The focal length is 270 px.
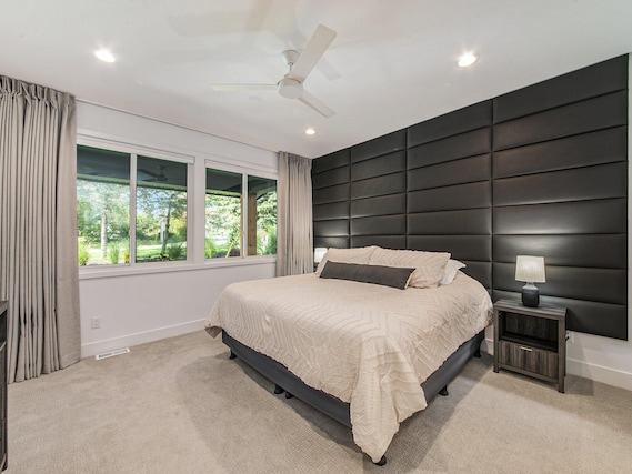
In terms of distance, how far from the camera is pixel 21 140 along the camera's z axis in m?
2.57

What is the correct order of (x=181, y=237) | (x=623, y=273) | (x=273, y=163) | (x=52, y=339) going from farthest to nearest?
(x=273, y=163) → (x=181, y=237) → (x=52, y=339) → (x=623, y=273)

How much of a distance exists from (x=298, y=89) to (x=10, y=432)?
2949 millimetres

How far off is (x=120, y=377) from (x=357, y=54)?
331 centimetres

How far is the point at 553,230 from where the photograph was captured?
2.33 metres

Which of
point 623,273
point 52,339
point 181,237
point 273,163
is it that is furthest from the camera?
point 273,163

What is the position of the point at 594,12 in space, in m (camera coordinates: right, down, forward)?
(1.76, -1.42, 1.65)

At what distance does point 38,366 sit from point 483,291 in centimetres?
410

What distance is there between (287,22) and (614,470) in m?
3.15

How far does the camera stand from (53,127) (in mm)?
2697

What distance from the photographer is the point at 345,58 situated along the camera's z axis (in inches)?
84.0

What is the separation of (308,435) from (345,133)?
11.0 feet

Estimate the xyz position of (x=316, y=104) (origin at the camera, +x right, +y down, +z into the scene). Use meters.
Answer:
(0.01, -1.16, 2.41)

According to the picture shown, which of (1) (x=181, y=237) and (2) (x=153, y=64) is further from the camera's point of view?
(1) (x=181, y=237)

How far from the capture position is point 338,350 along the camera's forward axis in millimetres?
1517

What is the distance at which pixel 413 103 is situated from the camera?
9.36 feet

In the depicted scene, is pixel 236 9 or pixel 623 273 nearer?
pixel 236 9

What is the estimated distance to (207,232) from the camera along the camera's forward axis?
392cm

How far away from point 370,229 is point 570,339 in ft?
7.78

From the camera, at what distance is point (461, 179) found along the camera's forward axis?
2.92m

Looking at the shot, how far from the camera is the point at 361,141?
4.02m

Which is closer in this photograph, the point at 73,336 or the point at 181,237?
the point at 73,336

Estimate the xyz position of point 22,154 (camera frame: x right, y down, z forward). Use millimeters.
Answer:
(-2586, -729, 2564)
